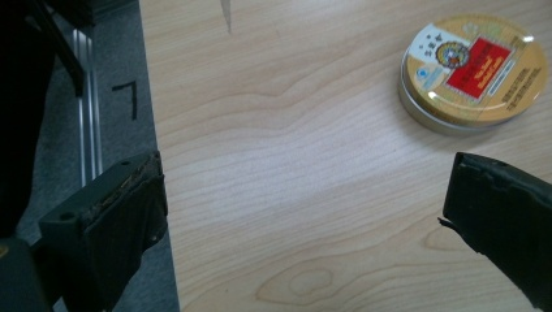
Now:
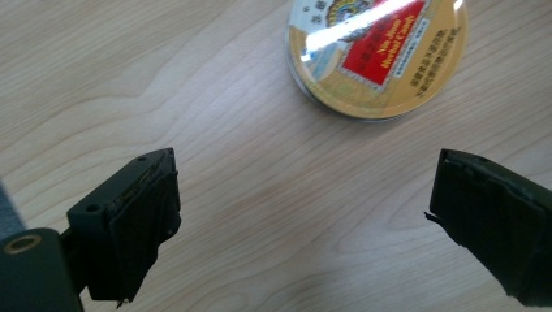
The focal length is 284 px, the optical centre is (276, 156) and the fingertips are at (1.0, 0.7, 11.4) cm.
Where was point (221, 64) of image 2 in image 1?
[344, 84]
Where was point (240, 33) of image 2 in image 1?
[362, 66]
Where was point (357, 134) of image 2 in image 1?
[450, 146]
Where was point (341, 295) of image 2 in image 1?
[426, 293]
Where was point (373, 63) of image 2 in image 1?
[471, 84]
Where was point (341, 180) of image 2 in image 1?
[433, 181]
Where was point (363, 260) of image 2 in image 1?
[452, 259]
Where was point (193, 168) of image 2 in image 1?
[306, 152]
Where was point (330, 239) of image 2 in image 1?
[419, 232]
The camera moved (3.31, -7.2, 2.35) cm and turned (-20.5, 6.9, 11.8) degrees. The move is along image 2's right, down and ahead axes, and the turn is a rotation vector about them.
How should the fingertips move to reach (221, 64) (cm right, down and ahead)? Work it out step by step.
In image 1: (344, 84)
Lens distortion: small
Corrected for the turn = (344, 84) rotated by (20.5, -6.9, -11.8) degrees = (287, -49)
Disparity in y = -49 - 64 = -113 px
Pixels from centre = -49 - 156 = -205 px
Depth = (focal length * move down - pixels from centre * move ahead) / disparity = (284 * (-7.2) - (-205) * 2.35) / (-113) = (-2044.8 - (-481.75)) / (-113) = -1563.05 / (-113) = 13.8 cm
Right of the camera = (x - centre x) * depth / focal length = (221 - 276) * 13.8 / 284 = -2.7 cm
Down from the camera = (y - centre y) * depth / focal length = (64 - 156) * 13.8 / 284 = -4.5 cm
From the fingertips = (right, down, depth) - fingertips = (-2.7, -4.5, 13.8) - (1.0, 0.7, 11.4) = (-3.7, -5.2, 2.4) cm
Between the fingers? no
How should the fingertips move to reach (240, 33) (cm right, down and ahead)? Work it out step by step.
In image 1: (362, 66)
Lens distortion: small
Corrected for the turn = (362, 66) rotated by (20.5, -6.9, -11.8) degrees = (305, -78)
Disparity in y = -78 - 33 = -111 px
Pixels from centre = -78 - 156 = -234 px
Depth = (focal length * move down - pixels from centre * move ahead) / disparity = (284 * (-7.2) - (-234) * 2.35) / (-111) = (-2044.8 - (-549.9)) / (-111) = -1494.9 / (-111) = 13.5 cm
Right of the camera = (x - centre x) * depth / focal length = (240 - 276) * 13.5 / 284 = -1.7 cm
Down from the camera = (y - centre y) * depth / focal length = (33 - 156) * 13.5 / 284 = -5.8 cm
From the fingertips = (right, down, depth) - fingertips = (-1.7, -5.8, 13.5) - (1.0, 0.7, 11.4) = (-2.7, -6.5, 2.1) cm
Between the fingers? no
